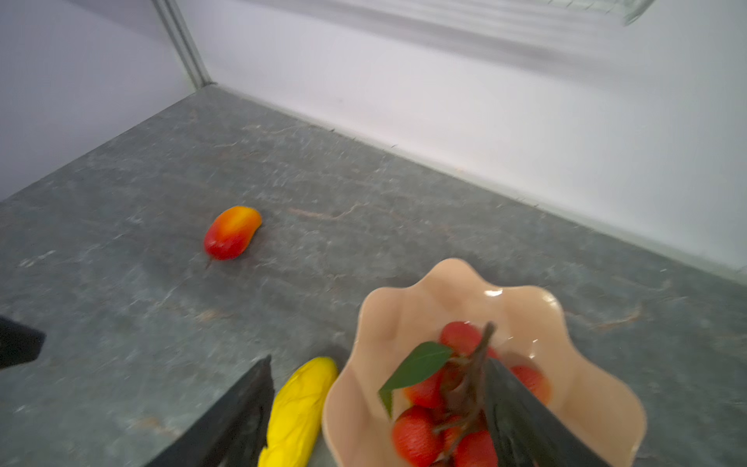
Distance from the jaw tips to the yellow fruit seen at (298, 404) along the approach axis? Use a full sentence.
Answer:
Counting only the direction the gripper points, the yellow fruit seen at (298, 404) is ahead of the jaw tips by 7.5 cm.
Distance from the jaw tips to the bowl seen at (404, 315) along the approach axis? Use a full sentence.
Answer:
Counting only the direction the gripper points, the bowl seen at (404, 315) is ahead of the jaw tips by 14.5 cm.
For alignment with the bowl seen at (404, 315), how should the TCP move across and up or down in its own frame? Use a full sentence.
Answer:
The alignment correction needed for the bowl seen at (404, 315) in the end effector's frame is 3.2 cm right and 11.7 cm down.
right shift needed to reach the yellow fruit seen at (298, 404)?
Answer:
No.
